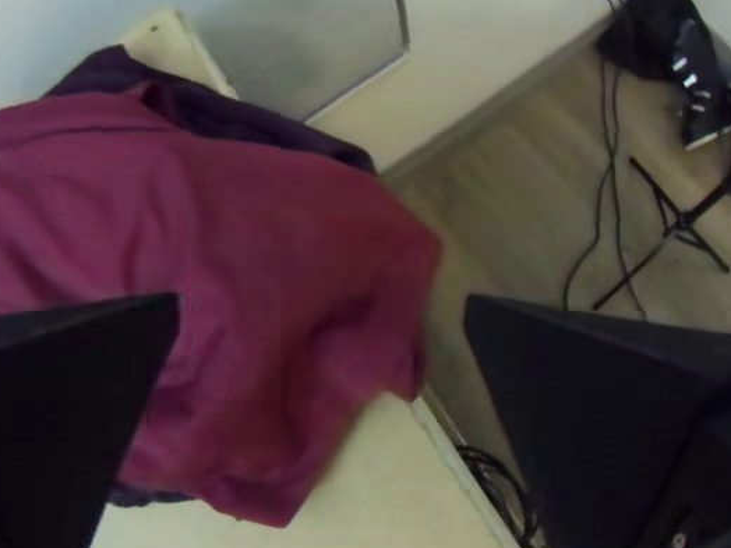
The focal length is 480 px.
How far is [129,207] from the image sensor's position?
0.21 metres

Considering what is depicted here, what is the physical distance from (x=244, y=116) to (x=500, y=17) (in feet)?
2.46

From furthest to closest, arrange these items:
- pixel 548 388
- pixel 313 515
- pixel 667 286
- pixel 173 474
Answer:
pixel 667 286 > pixel 313 515 > pixel 173 474 > pixel 548 388

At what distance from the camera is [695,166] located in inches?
42.39

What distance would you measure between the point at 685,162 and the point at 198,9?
1249mm

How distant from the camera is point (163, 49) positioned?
0.33 metres

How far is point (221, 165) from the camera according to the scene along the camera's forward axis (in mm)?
216

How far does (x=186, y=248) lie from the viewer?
0.20 m

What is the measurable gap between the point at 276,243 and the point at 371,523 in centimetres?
15.2

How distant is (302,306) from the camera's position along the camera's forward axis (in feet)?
0.71

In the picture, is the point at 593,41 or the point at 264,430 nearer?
the point at 264,430

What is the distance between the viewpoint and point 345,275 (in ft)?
0.74

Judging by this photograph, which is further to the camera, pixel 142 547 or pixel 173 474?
pixel 142 547

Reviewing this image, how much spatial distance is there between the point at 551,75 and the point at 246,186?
122.8cm

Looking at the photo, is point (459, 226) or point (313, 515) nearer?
point (313, 515)

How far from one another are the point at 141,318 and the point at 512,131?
4.060 ft

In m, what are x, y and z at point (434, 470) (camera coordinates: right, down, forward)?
(0.036, 0.101, 0.229)

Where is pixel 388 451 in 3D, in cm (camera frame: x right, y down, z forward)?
(1.3, 9.1, 23.5)

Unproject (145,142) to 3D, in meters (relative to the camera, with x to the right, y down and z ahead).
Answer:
(-0.111, -0.063, 0.217)

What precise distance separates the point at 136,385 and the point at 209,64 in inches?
12.15

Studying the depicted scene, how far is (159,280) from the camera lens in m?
0.20

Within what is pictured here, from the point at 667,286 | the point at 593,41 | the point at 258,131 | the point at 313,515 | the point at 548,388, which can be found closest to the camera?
the point at 548,388

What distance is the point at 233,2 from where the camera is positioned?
1.519ft
